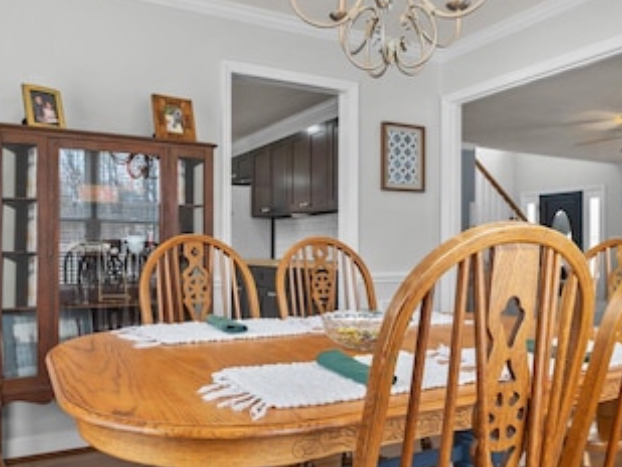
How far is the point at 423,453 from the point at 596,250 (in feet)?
4.12

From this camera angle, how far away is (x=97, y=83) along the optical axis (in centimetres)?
326

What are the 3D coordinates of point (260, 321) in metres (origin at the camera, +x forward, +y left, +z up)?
(2.18, 0.17, -0.30)

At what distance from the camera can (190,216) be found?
3175 mm

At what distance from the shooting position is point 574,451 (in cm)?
99

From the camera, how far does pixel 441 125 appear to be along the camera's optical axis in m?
4.30

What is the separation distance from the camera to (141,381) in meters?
1.27

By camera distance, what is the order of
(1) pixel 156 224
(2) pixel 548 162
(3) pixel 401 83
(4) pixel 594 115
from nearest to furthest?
(1) pixel 156 224, (3) pixel 401 83, (4) pixel 594 115, (2) pixel 548 162

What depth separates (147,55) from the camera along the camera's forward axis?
3394 millimetres

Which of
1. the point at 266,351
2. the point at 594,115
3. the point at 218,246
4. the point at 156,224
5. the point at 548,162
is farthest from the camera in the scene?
the point at 548,162

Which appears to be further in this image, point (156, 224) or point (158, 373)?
point (156, 224)

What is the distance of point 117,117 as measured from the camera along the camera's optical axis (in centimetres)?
331

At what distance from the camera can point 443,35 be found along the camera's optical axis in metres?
4.06

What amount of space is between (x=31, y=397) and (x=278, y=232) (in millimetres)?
4489

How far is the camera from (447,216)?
4284 millimetres

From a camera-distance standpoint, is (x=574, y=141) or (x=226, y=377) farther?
(x=574, y=141)

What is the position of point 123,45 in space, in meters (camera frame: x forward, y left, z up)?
(3.33, 0.97, 0.98)

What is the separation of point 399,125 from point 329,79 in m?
0.57

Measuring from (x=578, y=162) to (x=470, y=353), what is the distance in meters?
8.52

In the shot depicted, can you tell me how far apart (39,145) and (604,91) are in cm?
448

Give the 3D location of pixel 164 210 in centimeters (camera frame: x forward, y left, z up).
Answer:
(309, 71, 11)

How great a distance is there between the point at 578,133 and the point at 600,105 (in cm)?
131
